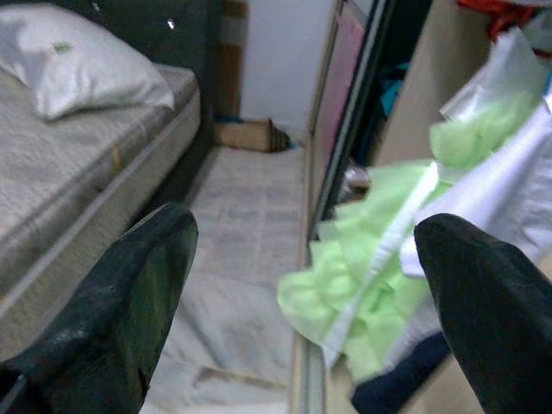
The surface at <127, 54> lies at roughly 992 mm from the camera.
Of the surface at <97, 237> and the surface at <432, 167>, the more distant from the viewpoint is the surface at <97, 237>.
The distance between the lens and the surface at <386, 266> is 601 mm.
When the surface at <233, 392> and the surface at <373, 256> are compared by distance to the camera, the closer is the surface at <373, 256>.
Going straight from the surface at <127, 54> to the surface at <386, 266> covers 905 mm.
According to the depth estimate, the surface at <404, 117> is 926 mm from the camera.
